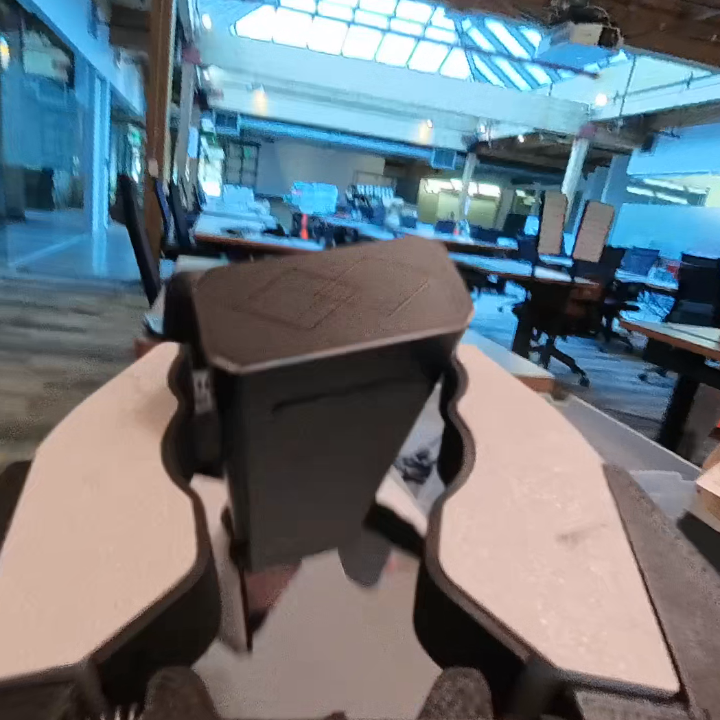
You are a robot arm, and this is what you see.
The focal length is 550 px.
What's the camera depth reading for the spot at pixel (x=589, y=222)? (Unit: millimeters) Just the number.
3252
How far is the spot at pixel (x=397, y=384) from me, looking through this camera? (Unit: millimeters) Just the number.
106
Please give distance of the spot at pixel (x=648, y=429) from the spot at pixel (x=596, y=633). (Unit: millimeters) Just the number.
3777
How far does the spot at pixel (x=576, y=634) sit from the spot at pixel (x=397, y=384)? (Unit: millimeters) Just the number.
52
